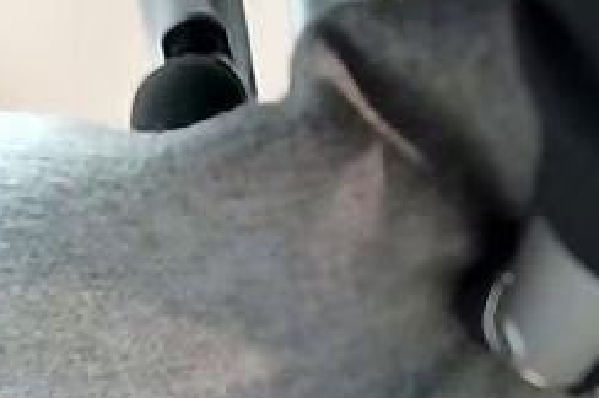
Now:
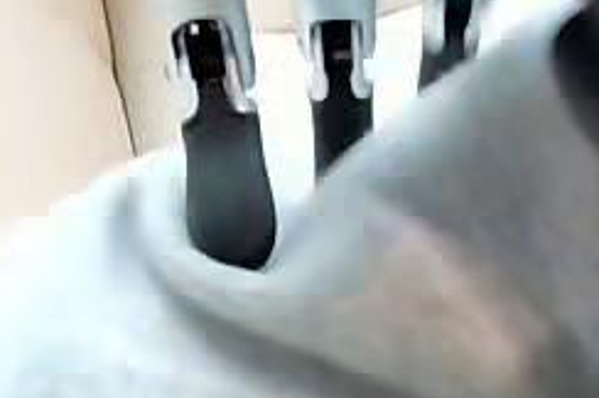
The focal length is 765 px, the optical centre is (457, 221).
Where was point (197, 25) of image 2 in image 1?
on the gripper
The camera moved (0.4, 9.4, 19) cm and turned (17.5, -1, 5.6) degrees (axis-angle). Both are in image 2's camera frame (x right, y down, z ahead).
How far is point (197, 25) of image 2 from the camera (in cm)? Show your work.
Match in image 1: it moves with the camera, so can't triangulate
Estimated depth ≈ 12.3 cm
